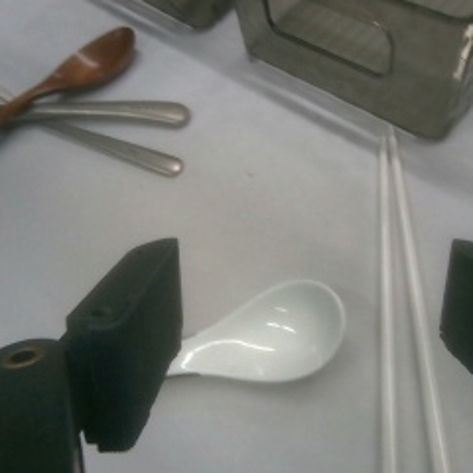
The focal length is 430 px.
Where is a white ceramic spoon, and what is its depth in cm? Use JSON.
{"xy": [270, 334], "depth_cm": 19.0}
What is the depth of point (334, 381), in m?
0.188
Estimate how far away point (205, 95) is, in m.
0.283
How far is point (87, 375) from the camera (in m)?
0.066
